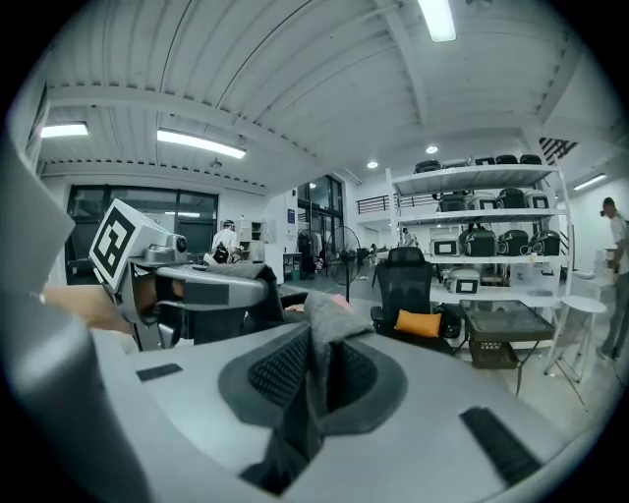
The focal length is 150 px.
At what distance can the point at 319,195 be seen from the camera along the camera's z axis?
626.8 cm

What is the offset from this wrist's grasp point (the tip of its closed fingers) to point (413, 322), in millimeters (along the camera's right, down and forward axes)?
(789, 543, 917)

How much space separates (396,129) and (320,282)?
367.9cm

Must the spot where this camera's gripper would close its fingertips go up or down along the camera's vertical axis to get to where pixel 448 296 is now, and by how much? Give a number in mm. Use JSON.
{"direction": "down", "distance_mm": 411}

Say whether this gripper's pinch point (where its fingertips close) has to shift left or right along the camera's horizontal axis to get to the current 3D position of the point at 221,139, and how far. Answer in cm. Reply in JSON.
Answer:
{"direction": "left", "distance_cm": 148.6}

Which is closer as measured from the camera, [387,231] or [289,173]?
[289,173]

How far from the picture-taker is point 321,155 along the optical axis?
260.9cm

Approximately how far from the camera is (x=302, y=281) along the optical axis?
412.5 centimetres

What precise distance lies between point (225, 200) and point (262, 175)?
1.11 m

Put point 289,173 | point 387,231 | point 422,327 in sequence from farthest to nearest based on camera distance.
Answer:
point 387,231 > point 289,173 > point 422,327

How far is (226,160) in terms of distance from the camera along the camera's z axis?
7.971 feet

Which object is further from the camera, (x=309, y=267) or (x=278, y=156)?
(x=309, y=267)

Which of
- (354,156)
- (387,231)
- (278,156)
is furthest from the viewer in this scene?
(387,231)

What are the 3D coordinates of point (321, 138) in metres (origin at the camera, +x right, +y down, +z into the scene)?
(0.067, -1.825, 2.079)

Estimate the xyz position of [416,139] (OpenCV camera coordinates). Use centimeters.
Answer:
(139.6, -157.9, 158.0)

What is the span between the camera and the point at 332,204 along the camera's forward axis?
6347mm

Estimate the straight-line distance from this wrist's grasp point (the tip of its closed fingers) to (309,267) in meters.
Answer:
4.91

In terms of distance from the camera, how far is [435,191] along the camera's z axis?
1552 millimetres

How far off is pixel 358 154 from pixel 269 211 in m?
2.90

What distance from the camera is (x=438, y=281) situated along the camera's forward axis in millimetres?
1735

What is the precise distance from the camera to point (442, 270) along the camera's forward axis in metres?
1.80

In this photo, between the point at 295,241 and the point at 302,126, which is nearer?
the point at 302,126

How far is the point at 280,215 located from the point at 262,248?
1.42m

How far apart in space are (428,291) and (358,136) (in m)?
2.41

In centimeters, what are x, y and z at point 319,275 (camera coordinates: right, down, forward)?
(7.3, 86.7, 499.0)

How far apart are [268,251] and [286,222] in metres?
1.41

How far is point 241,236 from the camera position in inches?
120.17
